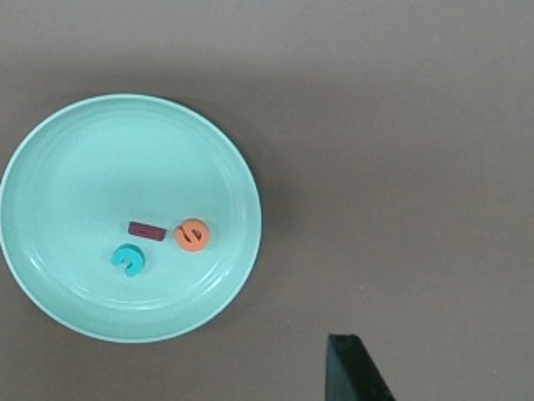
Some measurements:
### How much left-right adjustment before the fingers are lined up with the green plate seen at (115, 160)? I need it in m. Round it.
left by 0.04 m

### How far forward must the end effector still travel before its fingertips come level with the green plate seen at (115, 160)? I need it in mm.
approximately 332 mm

